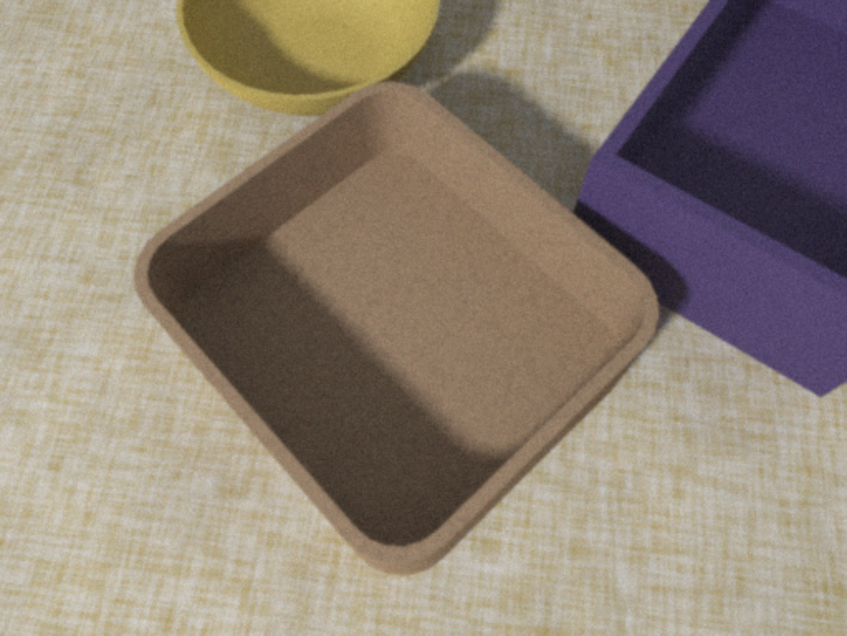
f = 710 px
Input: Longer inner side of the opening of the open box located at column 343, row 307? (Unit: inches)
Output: about 6.0 in
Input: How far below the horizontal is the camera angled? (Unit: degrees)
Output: about 66 deg
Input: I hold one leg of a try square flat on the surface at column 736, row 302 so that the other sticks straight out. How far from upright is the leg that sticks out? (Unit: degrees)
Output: about 90 deg
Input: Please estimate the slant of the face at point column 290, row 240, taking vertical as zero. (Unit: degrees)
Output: about 90 deg
